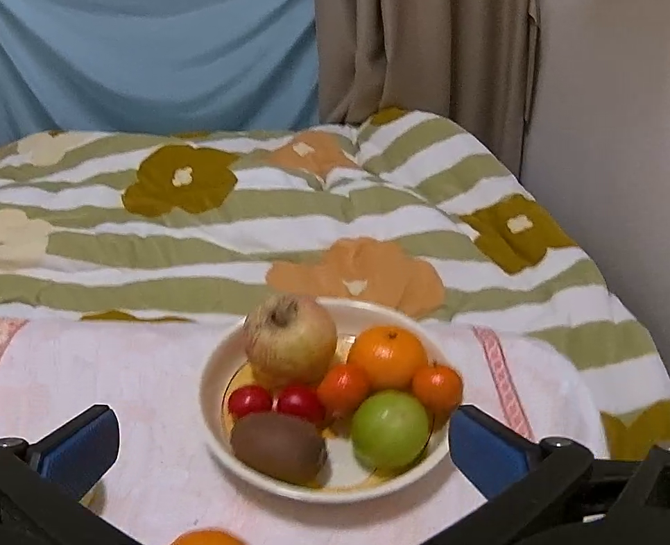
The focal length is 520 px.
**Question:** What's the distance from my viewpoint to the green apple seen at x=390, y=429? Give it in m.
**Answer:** 0.322 m

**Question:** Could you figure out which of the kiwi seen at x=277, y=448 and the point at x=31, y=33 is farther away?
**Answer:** The point at x=31, y=33

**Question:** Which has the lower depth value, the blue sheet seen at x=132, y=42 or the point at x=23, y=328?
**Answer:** The point at x=23, y=328

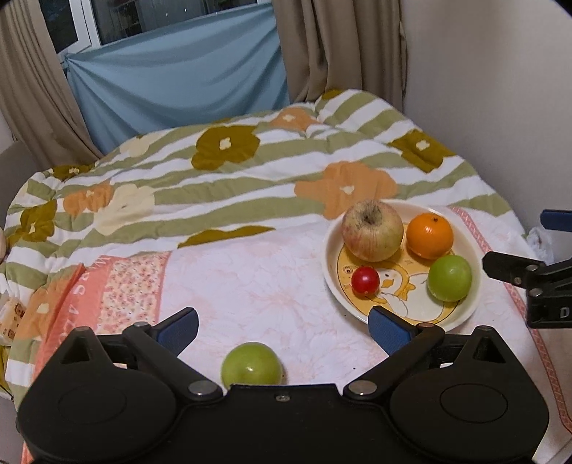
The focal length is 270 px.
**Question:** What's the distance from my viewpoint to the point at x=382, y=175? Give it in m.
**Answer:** 0.731 m

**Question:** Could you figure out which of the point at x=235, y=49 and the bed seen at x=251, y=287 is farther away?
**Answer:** The point at x=235, y=49

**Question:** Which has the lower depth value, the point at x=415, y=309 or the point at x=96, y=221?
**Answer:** The point at x=415, y=309

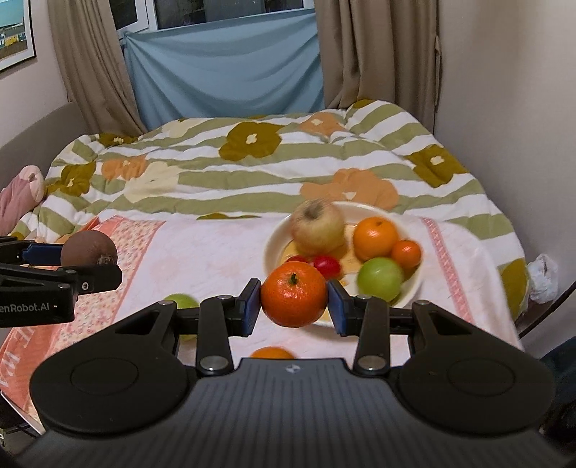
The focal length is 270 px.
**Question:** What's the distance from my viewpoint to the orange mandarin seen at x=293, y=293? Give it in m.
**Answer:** 0.124 m

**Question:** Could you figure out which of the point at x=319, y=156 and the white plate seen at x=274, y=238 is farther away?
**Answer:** The point at x=319, y=156

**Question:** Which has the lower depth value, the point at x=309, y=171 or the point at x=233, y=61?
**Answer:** The point at x=309, y=171

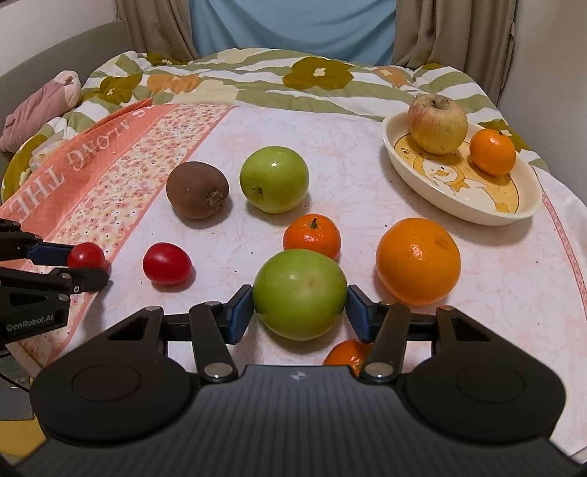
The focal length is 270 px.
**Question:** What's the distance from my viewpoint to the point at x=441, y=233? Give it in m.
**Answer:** 0.160 m

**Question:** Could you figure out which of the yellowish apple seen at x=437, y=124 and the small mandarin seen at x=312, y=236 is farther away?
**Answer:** The yellowish apple

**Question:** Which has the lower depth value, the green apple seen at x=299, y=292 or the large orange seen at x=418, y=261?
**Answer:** The green apple

